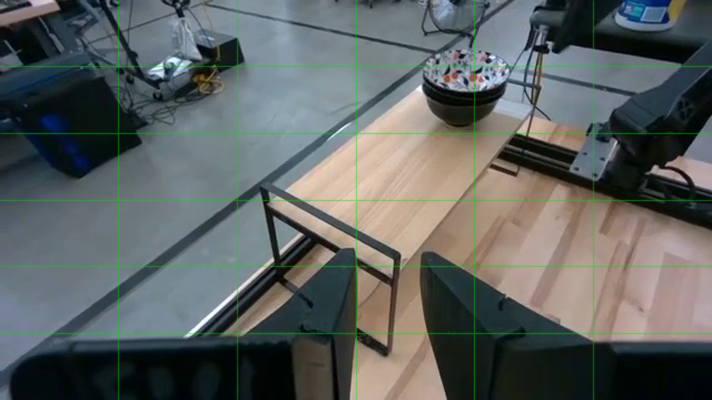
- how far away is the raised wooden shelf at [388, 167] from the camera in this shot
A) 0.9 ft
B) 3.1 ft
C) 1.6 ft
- C) 1.6 ft
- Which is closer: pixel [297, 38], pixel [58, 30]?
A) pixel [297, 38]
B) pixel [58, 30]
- B) pixel [58, 30]
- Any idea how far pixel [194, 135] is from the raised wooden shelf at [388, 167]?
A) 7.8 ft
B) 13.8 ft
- A) 7.8 ft
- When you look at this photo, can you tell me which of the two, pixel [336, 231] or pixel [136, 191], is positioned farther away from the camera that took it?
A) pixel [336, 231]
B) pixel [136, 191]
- B) pixel [136, 191]
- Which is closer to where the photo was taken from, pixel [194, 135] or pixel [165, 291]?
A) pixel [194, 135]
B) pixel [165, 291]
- B) pixel [165, 291]
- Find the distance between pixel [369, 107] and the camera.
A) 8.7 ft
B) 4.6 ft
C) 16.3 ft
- A) 8.7 ft
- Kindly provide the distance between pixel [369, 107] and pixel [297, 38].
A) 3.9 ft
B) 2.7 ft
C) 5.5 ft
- C) 5.5 ft
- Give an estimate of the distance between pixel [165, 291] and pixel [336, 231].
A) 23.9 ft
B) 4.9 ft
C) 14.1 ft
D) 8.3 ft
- B) 4.9 ft
